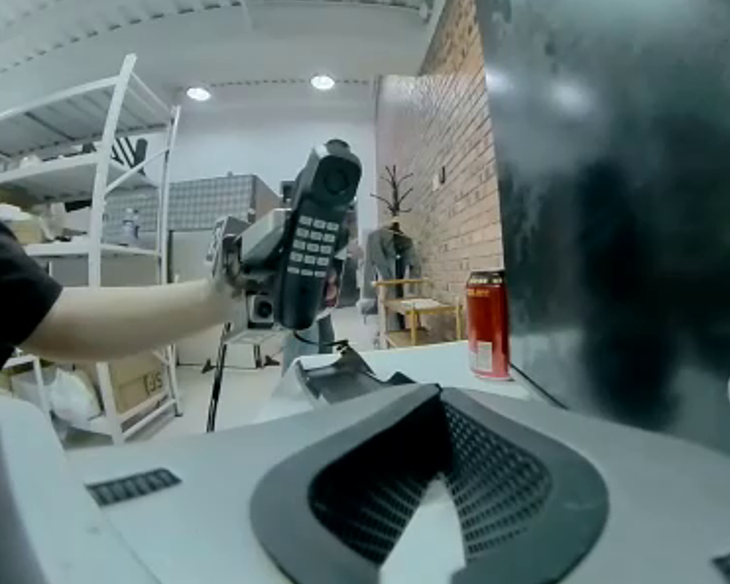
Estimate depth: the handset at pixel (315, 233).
about 0.273 m

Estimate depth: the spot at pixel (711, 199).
about 0.045 m

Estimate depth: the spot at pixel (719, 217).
about 0.044 m

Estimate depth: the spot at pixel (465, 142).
about 1.223 m

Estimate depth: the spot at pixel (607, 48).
about 0.069 m

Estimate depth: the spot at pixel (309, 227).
about 0.271 m

